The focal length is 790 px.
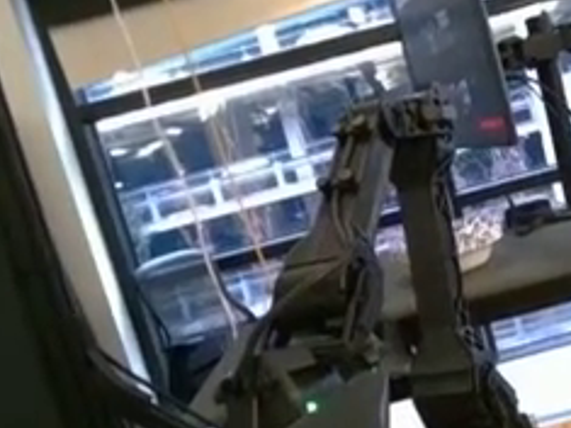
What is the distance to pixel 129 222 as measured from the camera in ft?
12.91

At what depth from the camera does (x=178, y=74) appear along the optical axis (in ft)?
12.69

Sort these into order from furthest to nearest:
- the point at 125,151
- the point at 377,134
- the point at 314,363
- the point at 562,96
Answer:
1. the point at 125,151
2. the point at 562,96
3. the point at 377,134
4. the point at 314,363

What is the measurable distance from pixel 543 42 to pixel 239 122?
2.52 metres

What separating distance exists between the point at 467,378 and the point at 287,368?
10.53 inches

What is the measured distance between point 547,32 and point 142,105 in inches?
108.28

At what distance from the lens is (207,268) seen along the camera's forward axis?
388.9cm

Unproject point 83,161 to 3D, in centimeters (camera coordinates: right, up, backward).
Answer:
(-90.7, 23.4, -394.0)

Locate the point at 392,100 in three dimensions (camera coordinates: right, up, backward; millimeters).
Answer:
(95, 98, -689)

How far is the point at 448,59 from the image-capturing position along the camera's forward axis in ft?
4.31

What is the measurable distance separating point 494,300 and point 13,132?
68.1 cm

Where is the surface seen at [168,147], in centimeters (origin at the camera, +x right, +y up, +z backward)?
(-51.5, 30.4, -386.6)

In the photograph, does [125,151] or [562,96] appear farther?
[125,151]

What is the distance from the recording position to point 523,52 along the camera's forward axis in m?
1.40

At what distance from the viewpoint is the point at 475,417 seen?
75.6cm

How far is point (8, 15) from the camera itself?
387.7 cm

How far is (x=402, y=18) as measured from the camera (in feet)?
5.00

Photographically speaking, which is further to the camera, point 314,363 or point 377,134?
point 377,134

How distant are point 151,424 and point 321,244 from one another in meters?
0.32

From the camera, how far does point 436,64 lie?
1389mm

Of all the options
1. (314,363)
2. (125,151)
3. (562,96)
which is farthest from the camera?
(125,151)

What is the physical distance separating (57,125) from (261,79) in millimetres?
954
